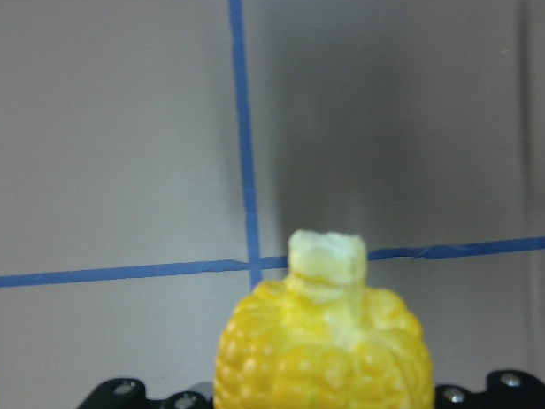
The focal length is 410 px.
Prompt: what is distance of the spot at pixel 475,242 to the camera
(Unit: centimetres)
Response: 32.1 centimetres.

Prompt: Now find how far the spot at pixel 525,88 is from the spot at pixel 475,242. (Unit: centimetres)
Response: 12.1 centimetres.

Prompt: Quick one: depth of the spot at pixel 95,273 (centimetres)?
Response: 33.7 centimetres.

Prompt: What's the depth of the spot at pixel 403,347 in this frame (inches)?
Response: 3.7 inches.

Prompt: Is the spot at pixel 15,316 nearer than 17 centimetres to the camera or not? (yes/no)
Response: No.

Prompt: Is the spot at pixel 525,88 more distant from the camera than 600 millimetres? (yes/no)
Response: No.

